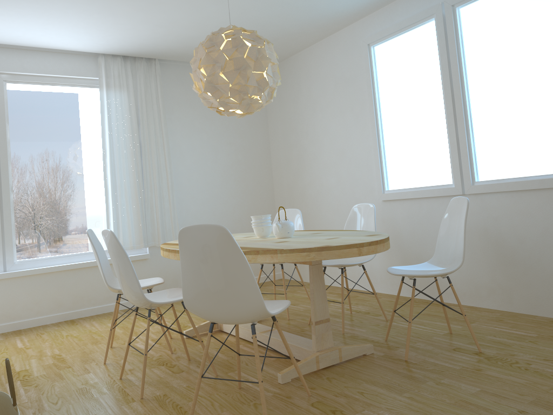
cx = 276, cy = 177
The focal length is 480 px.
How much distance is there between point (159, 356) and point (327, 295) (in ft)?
6.59

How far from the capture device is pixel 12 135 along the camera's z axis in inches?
185

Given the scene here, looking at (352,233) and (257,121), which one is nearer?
(352,233)

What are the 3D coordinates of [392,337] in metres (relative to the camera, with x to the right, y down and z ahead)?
(0.78, 1.07, 3.20)

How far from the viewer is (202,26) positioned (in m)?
4.57

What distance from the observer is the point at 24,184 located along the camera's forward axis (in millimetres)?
4704

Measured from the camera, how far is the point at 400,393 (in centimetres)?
229

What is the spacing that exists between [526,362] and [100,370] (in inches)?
99.1

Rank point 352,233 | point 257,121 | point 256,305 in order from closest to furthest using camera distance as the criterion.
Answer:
point 256,305 < point 352,233 < point 257,121

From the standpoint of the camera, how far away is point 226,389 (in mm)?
2545

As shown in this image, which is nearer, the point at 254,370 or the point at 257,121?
the point at 254,370

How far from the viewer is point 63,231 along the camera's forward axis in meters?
4.86

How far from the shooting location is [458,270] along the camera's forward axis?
3933 millimetres

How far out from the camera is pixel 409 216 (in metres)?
4.34

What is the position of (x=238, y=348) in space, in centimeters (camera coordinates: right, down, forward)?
(-19, 88, 246)

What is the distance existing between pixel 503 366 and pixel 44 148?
4.42 m

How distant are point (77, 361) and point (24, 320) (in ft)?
5.15

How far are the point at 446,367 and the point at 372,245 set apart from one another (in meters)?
0.82

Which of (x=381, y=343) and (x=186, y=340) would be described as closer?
(x=381, y=343)

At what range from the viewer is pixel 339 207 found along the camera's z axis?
5.13 metres

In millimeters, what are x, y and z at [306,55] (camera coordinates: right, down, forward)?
(345, -1396, 5499)

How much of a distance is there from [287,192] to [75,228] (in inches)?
96.5

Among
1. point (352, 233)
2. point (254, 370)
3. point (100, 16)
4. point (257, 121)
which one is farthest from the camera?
point (257, 121)
